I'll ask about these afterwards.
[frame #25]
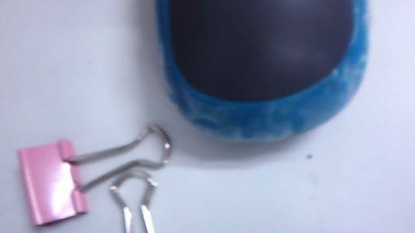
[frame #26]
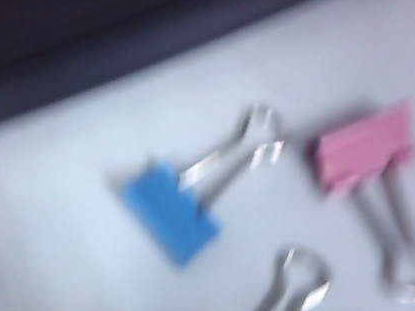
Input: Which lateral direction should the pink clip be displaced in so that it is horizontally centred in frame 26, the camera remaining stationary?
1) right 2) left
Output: 2
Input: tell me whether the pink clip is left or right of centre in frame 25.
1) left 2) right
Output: 1
